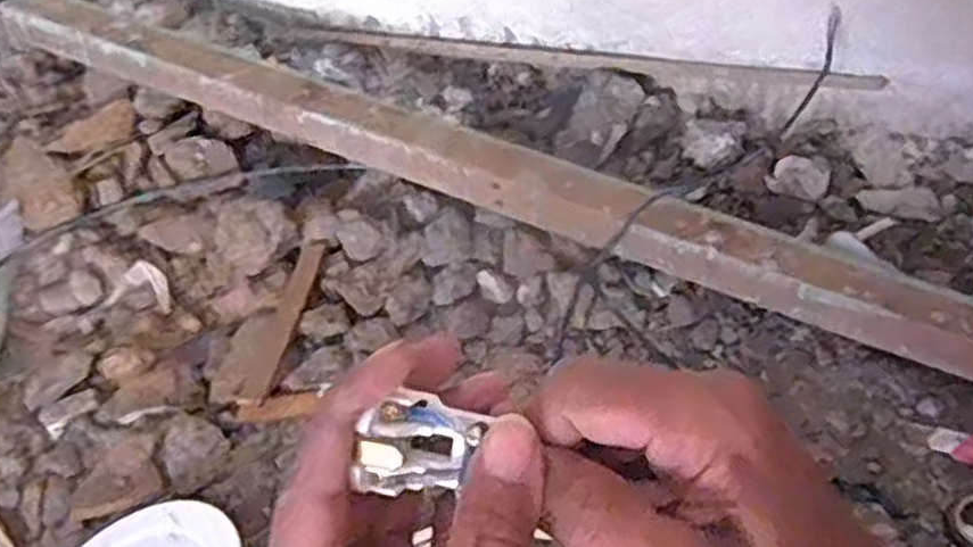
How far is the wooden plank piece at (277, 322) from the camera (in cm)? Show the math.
Edge pixels: (315, 241), (247, 403)
Physical size ≈ 16.8 cm
Size in pixels = √((315 - 247)² + (403 - 241)²) = 176 px
Focal length ≈ 860 px
Depth = focal length · physical size / size in pixels = 860 · 16.8 / 176 = 82.1 cm
